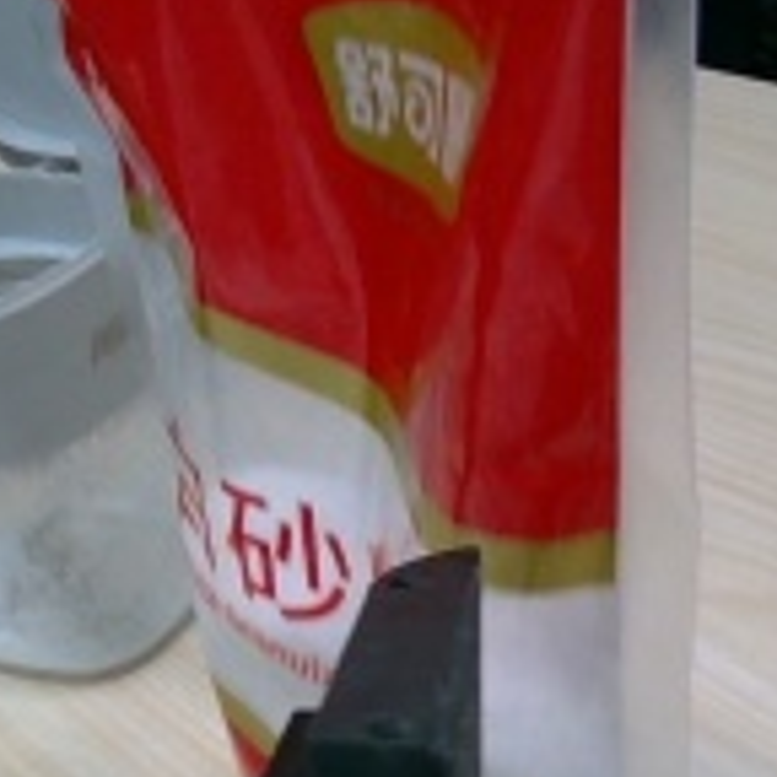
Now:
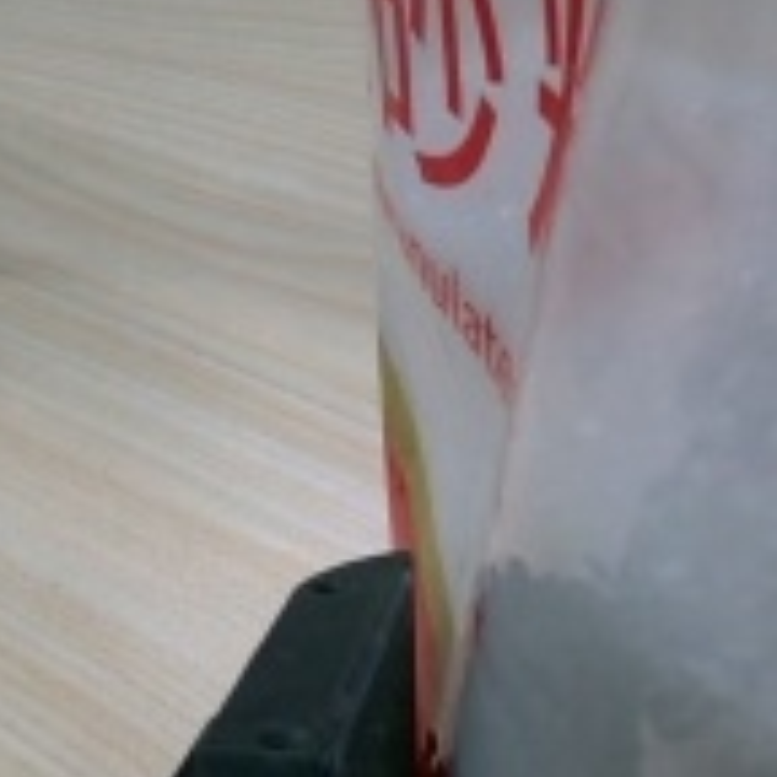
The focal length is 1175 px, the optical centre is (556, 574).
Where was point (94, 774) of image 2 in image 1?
out of view
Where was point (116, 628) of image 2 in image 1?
hidden
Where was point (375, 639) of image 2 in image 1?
on the gripper
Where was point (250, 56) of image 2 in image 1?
hidden
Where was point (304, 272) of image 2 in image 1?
hidden
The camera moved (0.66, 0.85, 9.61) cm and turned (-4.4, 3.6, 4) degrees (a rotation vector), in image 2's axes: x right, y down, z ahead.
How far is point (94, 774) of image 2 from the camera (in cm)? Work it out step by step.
In image 1: out of view, so can't triangulate
Estimated depth ≈ 16.8 cm
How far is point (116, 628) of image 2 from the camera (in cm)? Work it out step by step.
In image 1: hidden, so can't triangulate
Estimated depth ≈ 18.7 cm
